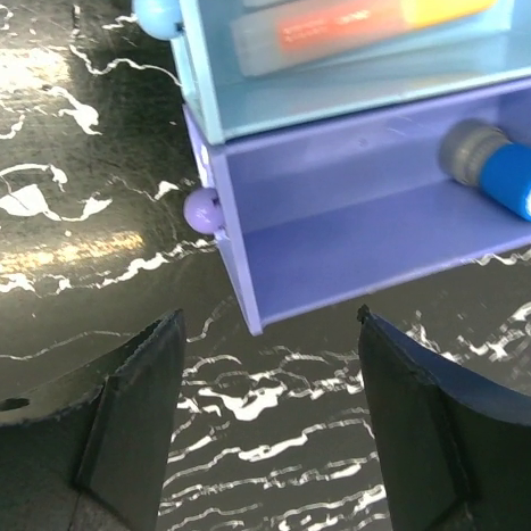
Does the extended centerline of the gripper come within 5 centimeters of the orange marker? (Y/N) N
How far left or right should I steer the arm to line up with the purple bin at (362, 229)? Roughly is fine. Right 5 centimeters
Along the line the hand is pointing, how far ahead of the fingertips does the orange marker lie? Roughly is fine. ~12 centimeters
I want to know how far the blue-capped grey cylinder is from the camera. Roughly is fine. ~20 centimeters
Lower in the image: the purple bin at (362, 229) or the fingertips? The fingertips
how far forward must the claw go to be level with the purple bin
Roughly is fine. ~8 centimeters
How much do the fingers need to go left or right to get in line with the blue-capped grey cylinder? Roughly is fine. Right 11 centimeters
